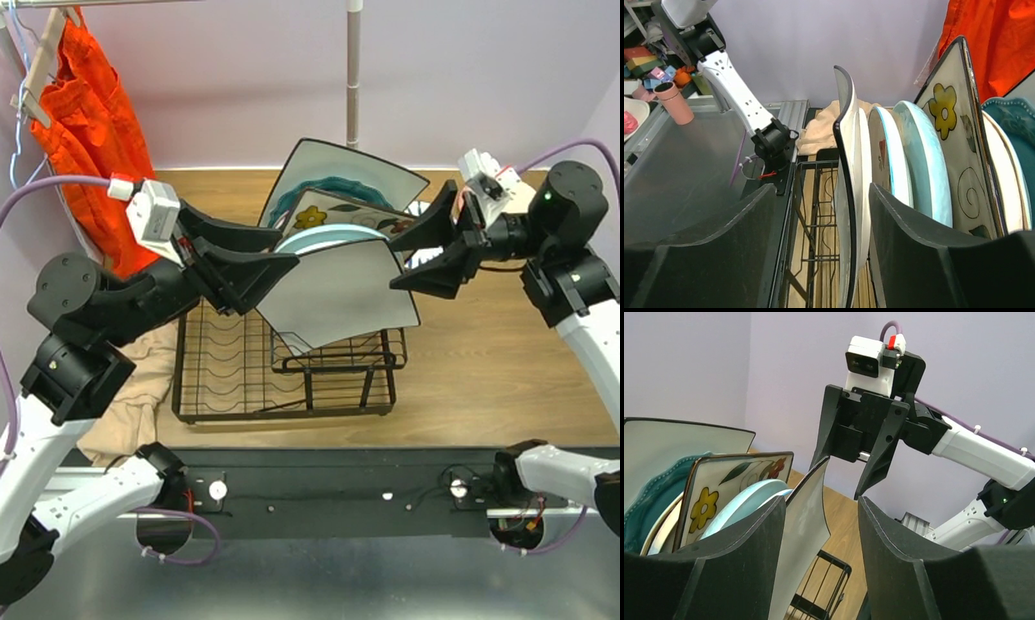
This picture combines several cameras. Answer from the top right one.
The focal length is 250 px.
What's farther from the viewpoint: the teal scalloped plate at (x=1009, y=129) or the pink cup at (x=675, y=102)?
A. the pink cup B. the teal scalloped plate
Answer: A. the pink cup
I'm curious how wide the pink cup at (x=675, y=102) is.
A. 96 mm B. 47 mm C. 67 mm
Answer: C. 67 mm
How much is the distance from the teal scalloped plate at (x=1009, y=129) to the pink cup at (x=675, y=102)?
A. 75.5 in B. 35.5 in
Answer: B. 35.5 in
